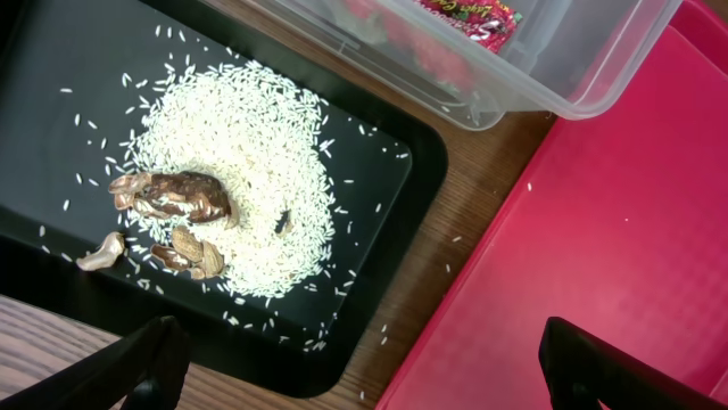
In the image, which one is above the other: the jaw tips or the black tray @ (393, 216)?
the black tray @ (393, 216)
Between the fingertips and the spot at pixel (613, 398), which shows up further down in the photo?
the spot at pixel (613, 398)
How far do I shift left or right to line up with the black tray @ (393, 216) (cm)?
2.0 to the right
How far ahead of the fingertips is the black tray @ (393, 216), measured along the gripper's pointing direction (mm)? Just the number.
157
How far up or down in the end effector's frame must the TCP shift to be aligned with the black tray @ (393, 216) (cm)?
4.7 down
